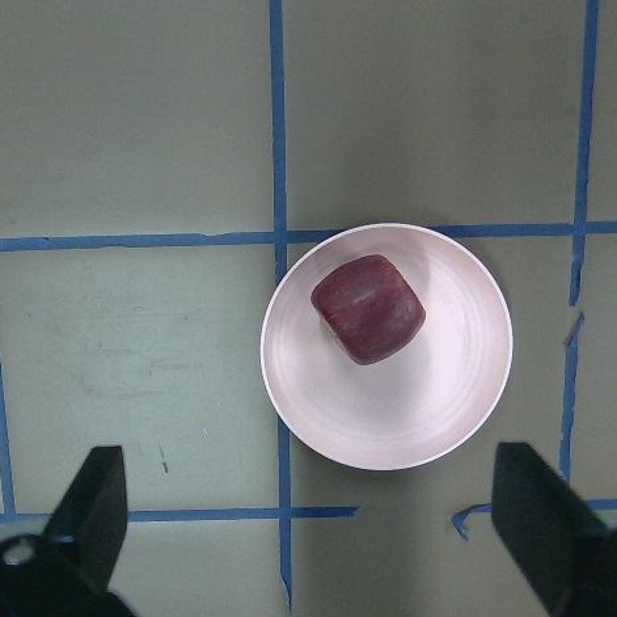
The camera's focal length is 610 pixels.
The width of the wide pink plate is 19 centimeters.
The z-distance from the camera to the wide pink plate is 51 centimeters.
